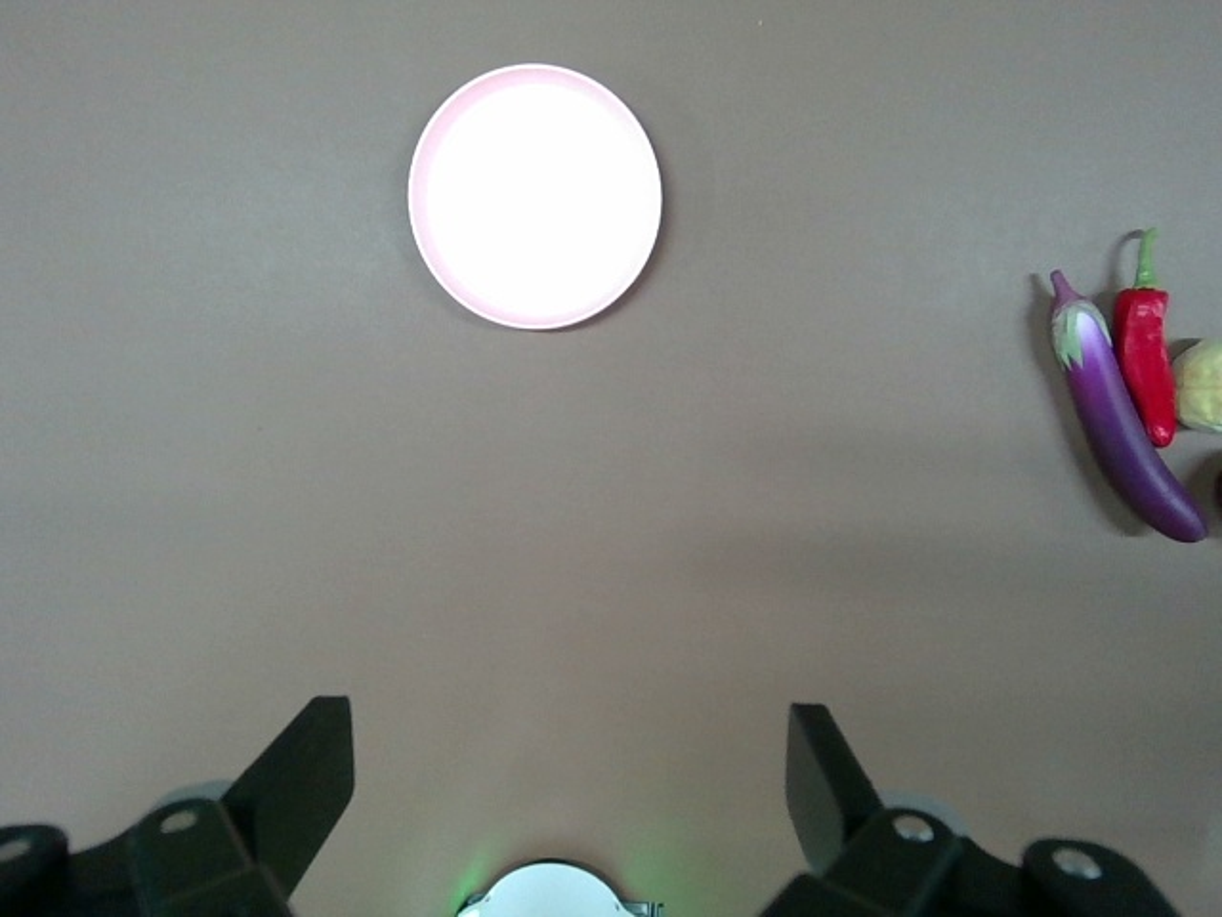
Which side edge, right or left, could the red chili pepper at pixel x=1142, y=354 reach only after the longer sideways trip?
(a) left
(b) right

(a) left

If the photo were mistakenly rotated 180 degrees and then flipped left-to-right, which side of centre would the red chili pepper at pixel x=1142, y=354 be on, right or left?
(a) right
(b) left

(a) right

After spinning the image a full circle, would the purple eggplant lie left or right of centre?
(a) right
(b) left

(a) right

